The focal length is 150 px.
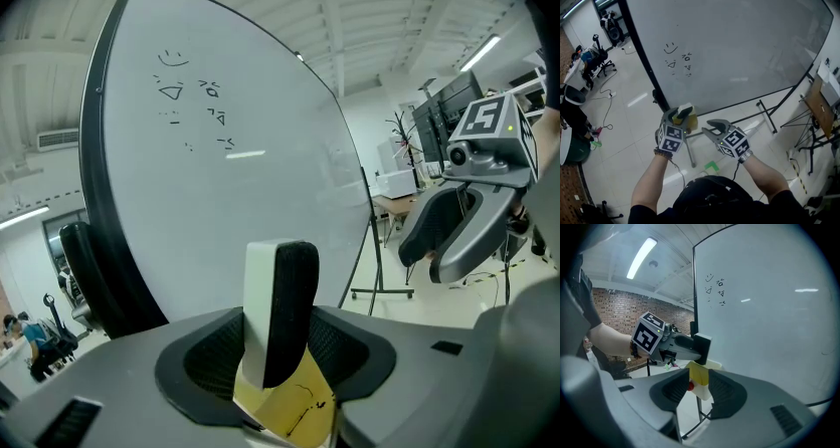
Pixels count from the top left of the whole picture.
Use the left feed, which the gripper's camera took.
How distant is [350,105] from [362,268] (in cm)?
328.6

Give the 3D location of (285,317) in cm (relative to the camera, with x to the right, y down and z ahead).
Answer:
(0.4, 6.2, 9.0)

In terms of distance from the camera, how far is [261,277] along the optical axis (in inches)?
3.61

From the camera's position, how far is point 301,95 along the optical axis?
36.3cm

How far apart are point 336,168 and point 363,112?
3.424 meters

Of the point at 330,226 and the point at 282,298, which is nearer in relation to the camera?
the point at 282,298

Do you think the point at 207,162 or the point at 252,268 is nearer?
the point at 252,268

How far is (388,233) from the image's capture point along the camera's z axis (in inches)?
86.27

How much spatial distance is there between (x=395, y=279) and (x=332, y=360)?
69.30 inches

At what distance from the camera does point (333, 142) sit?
0.493 metres

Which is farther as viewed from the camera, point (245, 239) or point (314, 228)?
point (314, 228)

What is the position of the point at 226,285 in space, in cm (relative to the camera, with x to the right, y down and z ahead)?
(-4.9, 5.7, 12.9)

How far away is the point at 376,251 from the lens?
1.070 m

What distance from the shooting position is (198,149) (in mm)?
127

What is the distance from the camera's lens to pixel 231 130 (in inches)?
6.33

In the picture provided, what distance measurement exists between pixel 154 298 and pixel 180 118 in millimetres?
160

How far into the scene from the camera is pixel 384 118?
7.944 feet
